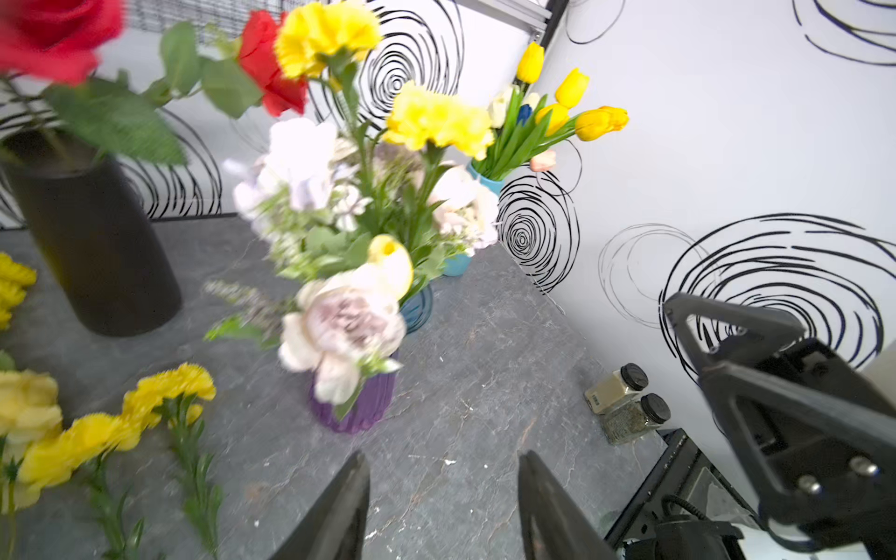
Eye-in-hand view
Viewing this photo on a small screen that starts at the top and scrolls down, which of the yellow carnation seen at (x=430, y=117) or the vase seen at (x=85, y=218) comes into view last?
the vase
For a narrow frame that holds only half the photo, left or right, which half should go in so the vase seen at (x=85, y=218) is included?
left
After a horizontal flip of the image, would the yellow carnation seen at (x=430, y=117) sit on the right side of the vase seen at (x=85, y=218)?
no
